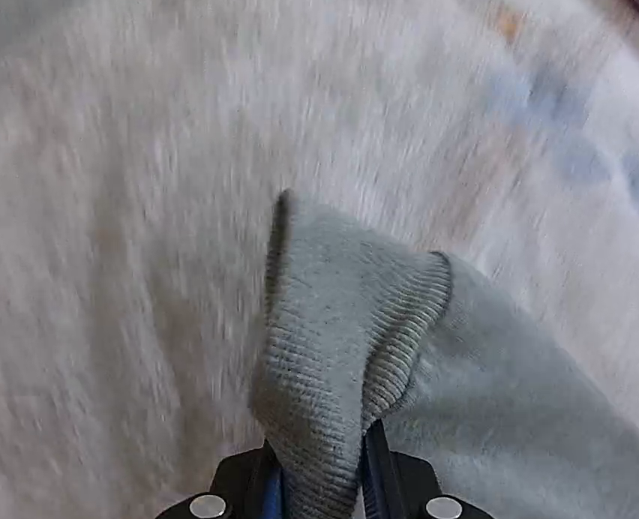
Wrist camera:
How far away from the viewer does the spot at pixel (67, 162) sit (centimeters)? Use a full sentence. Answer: Seen from the camera, the spot at pixel (67, 162) lies at a depth of 21.8 cm.
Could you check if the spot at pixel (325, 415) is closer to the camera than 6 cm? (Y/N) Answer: N
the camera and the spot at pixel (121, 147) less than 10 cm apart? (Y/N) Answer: N
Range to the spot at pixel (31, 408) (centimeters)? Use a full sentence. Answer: Looking through the camera, the spot at pixel (31, 408) is about 17.9 cm away.
